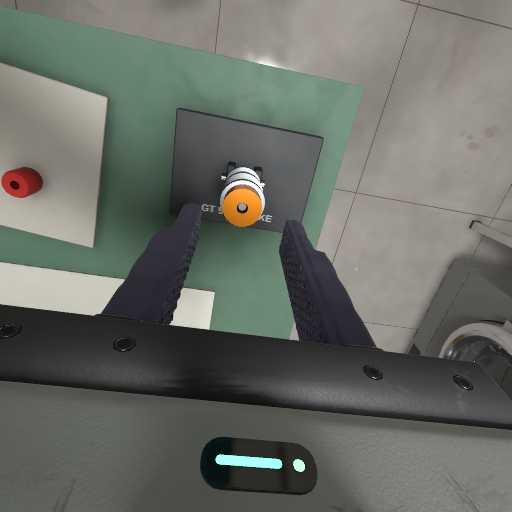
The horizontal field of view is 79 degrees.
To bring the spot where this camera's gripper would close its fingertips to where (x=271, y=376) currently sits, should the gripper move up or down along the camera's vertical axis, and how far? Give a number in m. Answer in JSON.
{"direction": "down", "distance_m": 0.044}

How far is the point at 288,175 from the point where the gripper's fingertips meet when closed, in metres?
0.150

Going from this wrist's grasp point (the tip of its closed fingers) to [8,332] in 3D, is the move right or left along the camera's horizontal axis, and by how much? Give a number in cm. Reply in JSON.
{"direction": "left", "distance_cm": 4.3}

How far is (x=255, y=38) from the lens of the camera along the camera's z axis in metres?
0.991

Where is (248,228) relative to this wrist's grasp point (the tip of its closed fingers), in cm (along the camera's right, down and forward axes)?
(0.0, -1.6, 17.1)

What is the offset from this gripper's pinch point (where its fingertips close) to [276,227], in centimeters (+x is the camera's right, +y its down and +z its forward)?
(3.3, -1.5, 15.2)

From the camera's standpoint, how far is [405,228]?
1298 mm

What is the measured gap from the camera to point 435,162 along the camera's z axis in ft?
3.876

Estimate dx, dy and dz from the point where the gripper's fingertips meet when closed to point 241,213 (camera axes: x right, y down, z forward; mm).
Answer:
(-2, -15, 33)

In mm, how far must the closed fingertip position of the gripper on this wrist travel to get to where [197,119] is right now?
160

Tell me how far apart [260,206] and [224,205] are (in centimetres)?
2.7

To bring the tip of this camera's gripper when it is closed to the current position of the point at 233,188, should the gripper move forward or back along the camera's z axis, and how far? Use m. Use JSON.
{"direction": "forward", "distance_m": 0.032}

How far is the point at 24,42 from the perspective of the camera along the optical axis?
11.41 inches

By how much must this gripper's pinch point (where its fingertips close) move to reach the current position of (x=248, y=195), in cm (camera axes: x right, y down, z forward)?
(0.4, -2.8, 2.7)

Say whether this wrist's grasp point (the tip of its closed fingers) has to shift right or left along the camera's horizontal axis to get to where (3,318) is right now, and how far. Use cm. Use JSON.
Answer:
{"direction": "left", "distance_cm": 4.7}

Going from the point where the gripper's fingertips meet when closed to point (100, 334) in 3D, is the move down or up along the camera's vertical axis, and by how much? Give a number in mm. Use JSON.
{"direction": "down", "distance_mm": 36}

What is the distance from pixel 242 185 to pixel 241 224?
0.098ft

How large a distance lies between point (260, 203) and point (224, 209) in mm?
28

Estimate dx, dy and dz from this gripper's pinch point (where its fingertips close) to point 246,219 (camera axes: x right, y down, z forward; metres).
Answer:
(0.002, -0.011, 0.035)

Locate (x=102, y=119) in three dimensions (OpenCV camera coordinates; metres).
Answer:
(-0.154, -0.137, 0.313)
